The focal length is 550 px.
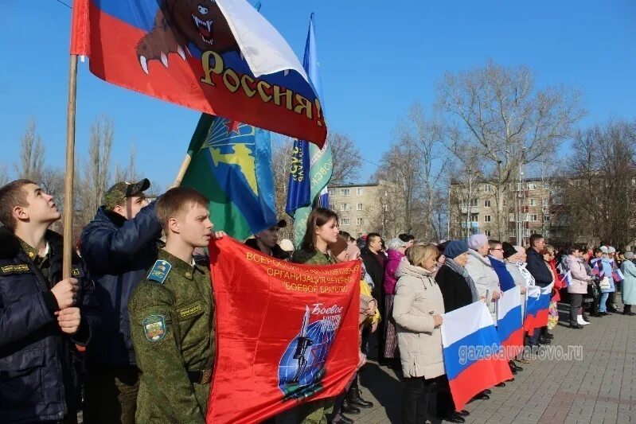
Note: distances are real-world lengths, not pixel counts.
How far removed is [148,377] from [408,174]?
1884 inches

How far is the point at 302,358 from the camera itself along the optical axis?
403cm

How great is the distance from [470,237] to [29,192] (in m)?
6.09

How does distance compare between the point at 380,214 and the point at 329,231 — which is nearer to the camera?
the point at 329,231

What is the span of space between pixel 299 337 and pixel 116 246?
142 centimetres

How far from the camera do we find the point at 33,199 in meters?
3.11

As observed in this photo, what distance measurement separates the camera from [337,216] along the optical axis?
4812mm

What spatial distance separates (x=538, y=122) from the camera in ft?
135

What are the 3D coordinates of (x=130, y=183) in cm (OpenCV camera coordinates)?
(-133, -20, 392)

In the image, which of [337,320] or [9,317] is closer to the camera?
[9,317]

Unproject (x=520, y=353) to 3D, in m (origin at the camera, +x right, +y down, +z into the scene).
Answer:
(3.43, 2.39, 9.34)

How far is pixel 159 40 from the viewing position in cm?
376

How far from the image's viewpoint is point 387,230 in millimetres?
62312

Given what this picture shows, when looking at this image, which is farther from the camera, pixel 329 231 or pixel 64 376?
pixel 329 231

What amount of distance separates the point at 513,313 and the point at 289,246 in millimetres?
3512

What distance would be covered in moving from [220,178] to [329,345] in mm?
1932

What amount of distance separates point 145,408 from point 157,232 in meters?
1.09

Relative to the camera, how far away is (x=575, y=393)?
7418 mm

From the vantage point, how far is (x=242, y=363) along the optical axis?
3543mm

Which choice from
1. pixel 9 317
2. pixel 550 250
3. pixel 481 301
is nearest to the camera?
pixel 9 317

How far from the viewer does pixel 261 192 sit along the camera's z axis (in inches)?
218

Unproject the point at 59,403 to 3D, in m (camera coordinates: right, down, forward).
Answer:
(-1.32, 0.98, 2.82)

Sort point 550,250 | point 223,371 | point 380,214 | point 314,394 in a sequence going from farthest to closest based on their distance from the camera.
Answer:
point 380,214
point 550,250
point 314,394
point 223,371
